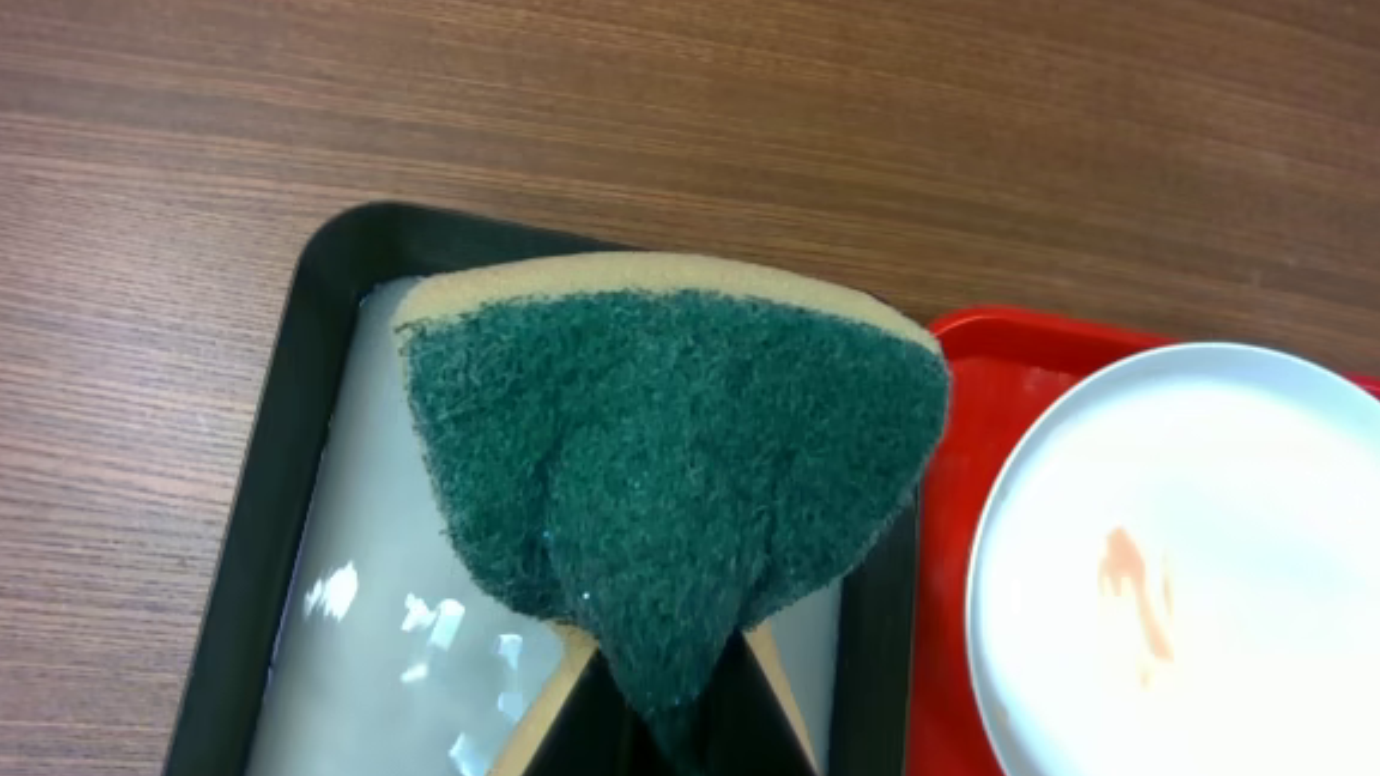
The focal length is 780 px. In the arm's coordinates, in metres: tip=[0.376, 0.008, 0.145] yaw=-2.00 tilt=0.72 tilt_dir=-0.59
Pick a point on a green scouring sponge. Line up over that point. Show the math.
Green scouring sponge: at (664, 444)
Where the gripper would land: (668, 672)
Error right in the picture ≈ -0.005 m
Error up in the picture ≈ 0.023 m
Picture right, in the arm's axes = (cos(yaw), sin(yaw)) = (cos(-2.00), sin(-2.00)) = (-0.416, -0.909)
Picture up, in the arm's axes = (-sin(yaw), cos(yaw)) = (0.909, -0.416)
Move = error right × picture right + error up × picture up = -0.005 × (-0.416, -0.909) + 0.023 × (0.909, -0.416) = (0.023, -0.005) m
Target = tip + move = (0.376, 0.008) + (0.023, -0.005) = (0.399, 0.003) m
Distance to move = √(0.023² + (-0.005)²) = 0.024 m
Lined up before moving (within 0.02 m)? 0.024 ≥ 0.02, so no
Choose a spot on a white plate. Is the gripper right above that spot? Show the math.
White plate: at (1215, 590)
Where the gripper would land: (668, 672)
Error right in the picture ≈ 0.216 m
Error up in the picture ≈ 0.014 m
Picture right, in the arm's axes = (cos(yaw), sin(yaw)) = (cos(-2.00), sin(-2.00)) = (-0.416, -0.909)
Picture up, in the arm's axes = (-sin(yaw), cos(yaw)) = (0.909, -0.416)
Move = error right × picture right + error up × picture up = 0.216 × (-0.416, -0.909) + 0.014 × (0.909, -0.416) = (-0.077, -0.202) m
Target = tip + move = (0.376, 0.008) + (-0.077, -0.202) = (0.299, -0.194) m
Distance to move = √((-0.077)² + (-0.202)²) = 0.216 m
Lined up (within 0.02 m)? 0.216 ≥ 0.02, so no
